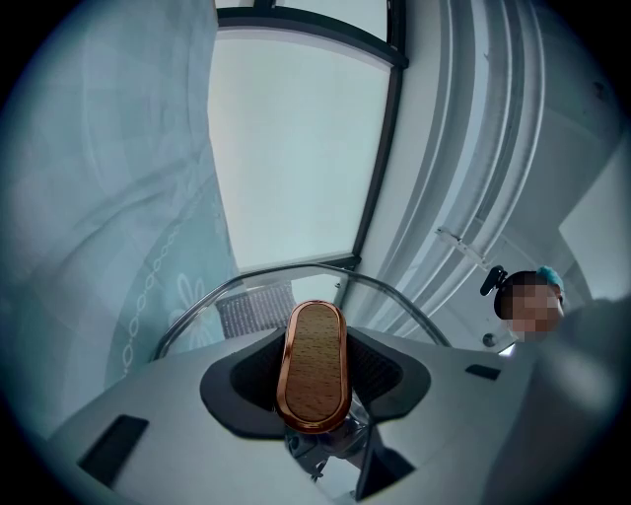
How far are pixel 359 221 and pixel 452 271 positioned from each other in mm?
852

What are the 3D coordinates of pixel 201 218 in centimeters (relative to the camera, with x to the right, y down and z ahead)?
(-27.8, -8.7, 30.2)

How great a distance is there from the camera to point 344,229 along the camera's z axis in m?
1.294

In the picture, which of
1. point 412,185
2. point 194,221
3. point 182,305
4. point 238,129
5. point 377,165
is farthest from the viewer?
point 377,165

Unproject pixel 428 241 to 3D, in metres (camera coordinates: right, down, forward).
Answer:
(0.868, -0.103, 0.999)

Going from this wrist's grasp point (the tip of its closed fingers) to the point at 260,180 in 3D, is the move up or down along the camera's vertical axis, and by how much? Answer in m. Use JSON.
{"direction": "up", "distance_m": 0.497}

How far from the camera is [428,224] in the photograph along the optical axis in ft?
3.215

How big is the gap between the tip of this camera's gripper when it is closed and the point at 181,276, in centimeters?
23.8

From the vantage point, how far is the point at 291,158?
78.8 cm

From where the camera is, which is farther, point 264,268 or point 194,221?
point 264,268

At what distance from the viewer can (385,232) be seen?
1123mm

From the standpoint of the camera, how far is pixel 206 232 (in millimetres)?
332

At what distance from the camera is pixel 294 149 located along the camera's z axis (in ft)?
2.502

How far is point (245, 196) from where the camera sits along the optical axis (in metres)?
0.823

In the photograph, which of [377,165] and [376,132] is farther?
[377,165]

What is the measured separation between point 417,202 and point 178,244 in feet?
4.130

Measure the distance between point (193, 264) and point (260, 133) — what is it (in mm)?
785

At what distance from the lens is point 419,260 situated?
1100 mm

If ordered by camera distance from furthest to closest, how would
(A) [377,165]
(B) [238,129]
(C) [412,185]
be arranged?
(A) [377,165] → (C) [412,185] → (B) [238,129]

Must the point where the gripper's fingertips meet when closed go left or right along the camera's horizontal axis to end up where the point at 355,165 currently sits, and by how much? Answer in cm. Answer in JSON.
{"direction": "right", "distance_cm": 26.9}

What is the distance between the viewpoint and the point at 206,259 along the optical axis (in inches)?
12.24

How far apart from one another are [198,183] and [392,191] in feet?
3.720

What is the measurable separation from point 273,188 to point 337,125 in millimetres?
569

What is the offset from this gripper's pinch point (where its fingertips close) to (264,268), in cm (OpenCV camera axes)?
(-45.0, 6.9, 110.8)

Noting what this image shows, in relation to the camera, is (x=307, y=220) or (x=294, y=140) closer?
(x=294, y=140)

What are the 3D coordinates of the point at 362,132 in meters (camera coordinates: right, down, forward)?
(0.308, -0.828, 0.822)

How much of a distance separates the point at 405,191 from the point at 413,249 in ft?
1.697
